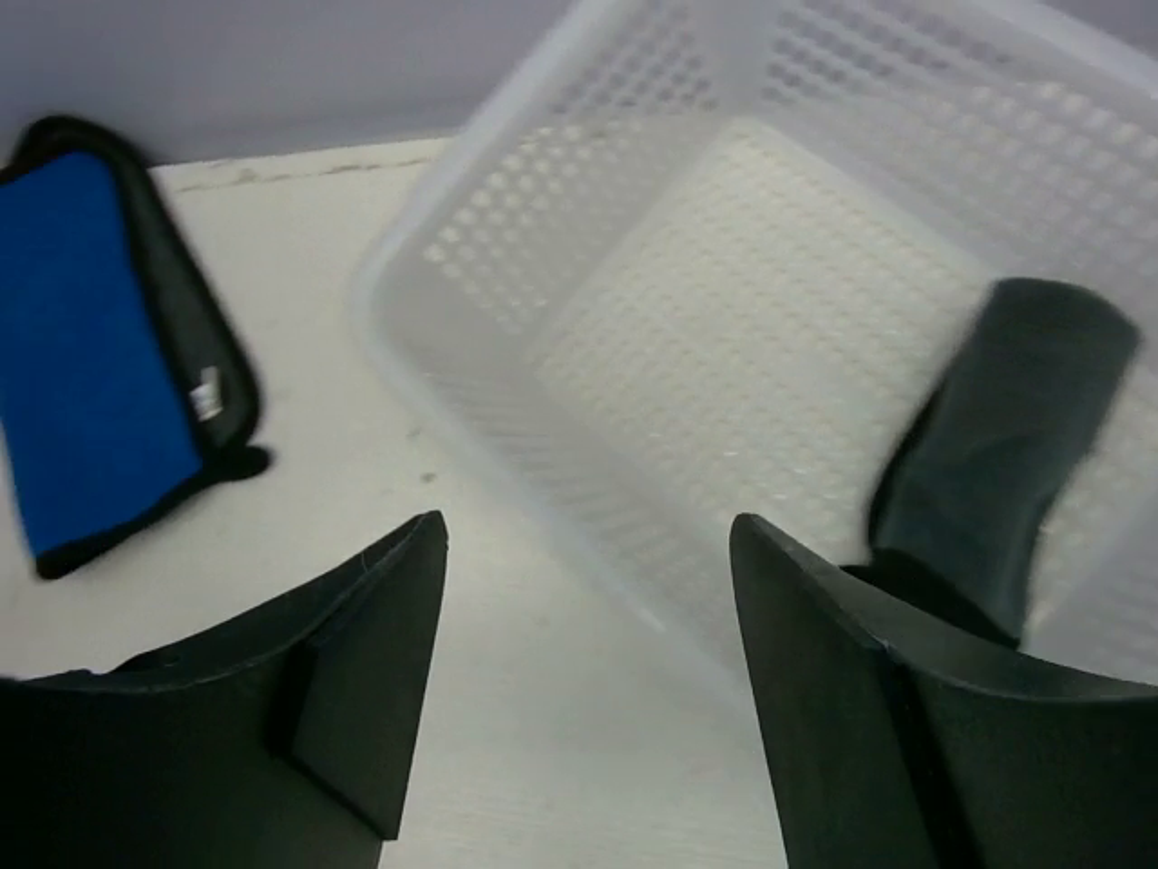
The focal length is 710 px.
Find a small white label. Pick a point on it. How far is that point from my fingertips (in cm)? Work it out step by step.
Where the fingertips would meet: at (586, 531), depth ≈ 14.9 cm
Small white label: at (207, 397), depth ≈ 42.0 cm
Forward = object depth - fingertip depth = 42.0 - 14.9 = 27.1 cm
Right of the fingertips ≈ -22.8 cm
Down from the fingertips ≈ -4.7 cm
Straight-line distance = sqrt(forward^2 + right^2 + down^2) = sqrt(27.1^2 + (-22.8)^2 + (-4.7)^2) = 35.7 cm
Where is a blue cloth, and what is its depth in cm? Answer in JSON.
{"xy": [94, 417], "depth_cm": 43.1}
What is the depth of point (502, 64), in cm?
39.6
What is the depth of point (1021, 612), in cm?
27.5
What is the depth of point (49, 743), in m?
0.047
